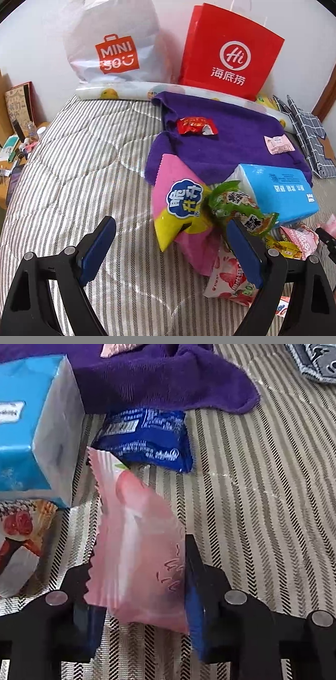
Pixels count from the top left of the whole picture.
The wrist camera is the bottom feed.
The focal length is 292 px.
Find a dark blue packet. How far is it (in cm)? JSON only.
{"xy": [149, 438], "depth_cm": 16.8}
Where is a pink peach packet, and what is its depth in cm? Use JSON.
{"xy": [140, 547], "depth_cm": 8.8}
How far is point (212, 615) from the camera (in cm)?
7.2
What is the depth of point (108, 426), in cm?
19.3
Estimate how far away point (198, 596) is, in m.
0.08
